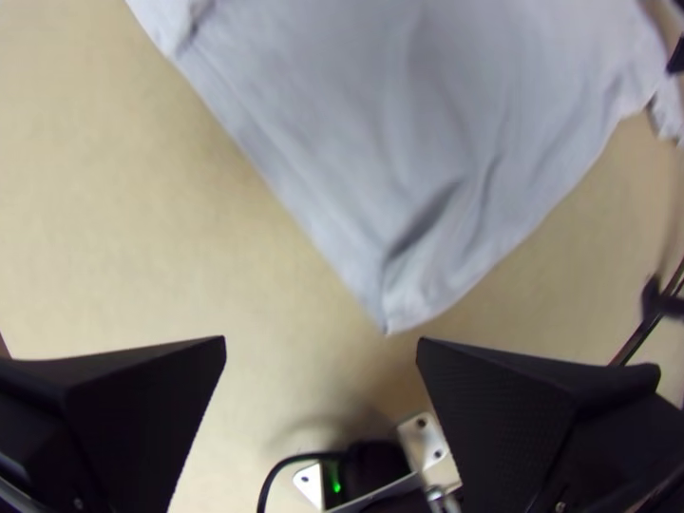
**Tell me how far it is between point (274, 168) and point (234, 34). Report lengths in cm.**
10.8 centimeters.

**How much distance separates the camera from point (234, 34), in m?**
0.184 meters.

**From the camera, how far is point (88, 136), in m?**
0.176 meters.

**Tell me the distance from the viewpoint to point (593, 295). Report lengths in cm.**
23.4 centimeters.

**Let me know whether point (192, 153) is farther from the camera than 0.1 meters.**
Yes.

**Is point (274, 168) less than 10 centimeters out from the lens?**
No.

